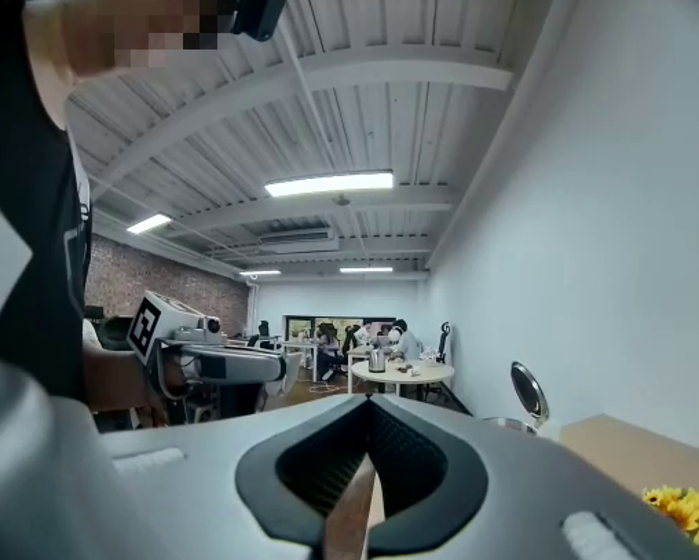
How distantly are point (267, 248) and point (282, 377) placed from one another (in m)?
3.809

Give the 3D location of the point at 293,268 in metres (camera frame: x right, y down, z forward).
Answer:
(-1.255, -0.254, 4.638)

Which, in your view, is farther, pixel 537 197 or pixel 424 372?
pixel 424 372

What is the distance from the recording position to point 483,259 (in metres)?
1.794

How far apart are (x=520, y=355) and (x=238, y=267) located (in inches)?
213.47

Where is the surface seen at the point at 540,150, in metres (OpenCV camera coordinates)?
(1.080, -0.782, 0.820)

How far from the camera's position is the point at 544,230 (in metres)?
0.916

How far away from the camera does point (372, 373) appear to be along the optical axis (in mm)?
1586

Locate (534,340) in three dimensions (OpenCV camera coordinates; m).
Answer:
(1.183, 0.377, 1.006)

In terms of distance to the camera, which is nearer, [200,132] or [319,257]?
[200,132]

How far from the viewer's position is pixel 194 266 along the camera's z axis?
406.7cm

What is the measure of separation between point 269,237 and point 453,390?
381.7 centimetres

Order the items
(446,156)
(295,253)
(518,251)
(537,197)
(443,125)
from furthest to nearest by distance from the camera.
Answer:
(295,253)
(446,156)
(443,125)
(518,251)
(537,197)

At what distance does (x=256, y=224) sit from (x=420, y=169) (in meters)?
2.813

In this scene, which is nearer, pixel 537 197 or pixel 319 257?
pixel 537 197

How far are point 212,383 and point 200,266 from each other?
512.0 centimetres

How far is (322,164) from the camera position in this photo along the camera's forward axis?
2146 millimetres

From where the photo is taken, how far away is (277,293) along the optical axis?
15.422 feet

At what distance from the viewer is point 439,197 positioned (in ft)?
7.332

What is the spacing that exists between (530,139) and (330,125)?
1554 millimetres

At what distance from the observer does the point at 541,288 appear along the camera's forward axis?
965 mm

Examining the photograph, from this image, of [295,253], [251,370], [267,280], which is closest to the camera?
[251,370]

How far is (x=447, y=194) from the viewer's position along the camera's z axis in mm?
2221
